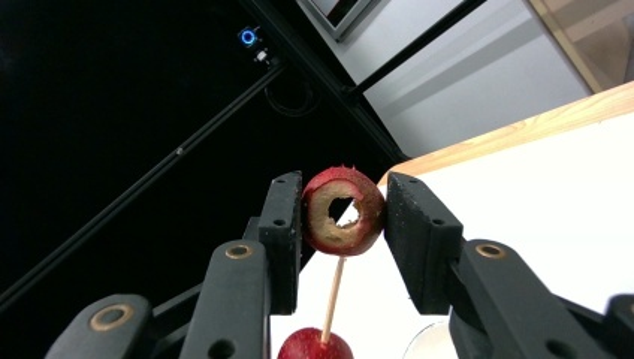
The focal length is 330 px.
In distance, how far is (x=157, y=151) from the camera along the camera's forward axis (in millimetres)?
1314

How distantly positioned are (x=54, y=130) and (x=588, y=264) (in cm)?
147.0

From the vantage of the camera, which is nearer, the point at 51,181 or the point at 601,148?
the point at 601,148

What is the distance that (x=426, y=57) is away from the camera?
1.71m

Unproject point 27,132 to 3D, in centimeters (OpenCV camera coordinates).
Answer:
(-99.1, -16.5, 110.8)

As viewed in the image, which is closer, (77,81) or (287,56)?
(77,81)

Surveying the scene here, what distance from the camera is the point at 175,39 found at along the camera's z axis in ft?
4.67

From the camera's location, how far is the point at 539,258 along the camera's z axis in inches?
9.80

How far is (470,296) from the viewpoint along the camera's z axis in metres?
0.06

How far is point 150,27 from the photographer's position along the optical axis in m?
1.37

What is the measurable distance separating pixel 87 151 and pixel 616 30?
205.3 cm

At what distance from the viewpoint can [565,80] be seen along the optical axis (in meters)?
1.40

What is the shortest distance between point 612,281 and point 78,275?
140.1 centimetres

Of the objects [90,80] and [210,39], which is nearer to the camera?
[90,80]

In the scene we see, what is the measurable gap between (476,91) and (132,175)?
165.3cm

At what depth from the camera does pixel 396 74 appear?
6.160 feet

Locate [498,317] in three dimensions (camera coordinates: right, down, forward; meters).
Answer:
(0.029, 0.022, 0.051)
